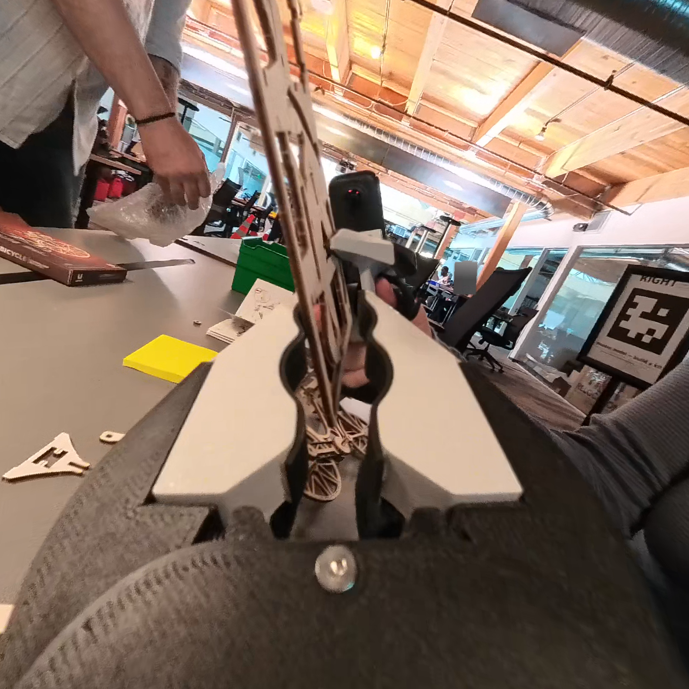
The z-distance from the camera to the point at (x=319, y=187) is 6.0 inches.
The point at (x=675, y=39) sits 76.8 inches from the camera.
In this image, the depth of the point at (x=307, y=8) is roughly 171.1 inches.
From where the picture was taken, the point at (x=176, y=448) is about 2.8 inches away.
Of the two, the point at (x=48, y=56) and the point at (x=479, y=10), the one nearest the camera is the point at (x=48, y=56).
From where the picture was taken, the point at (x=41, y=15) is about 18.8 inches away.
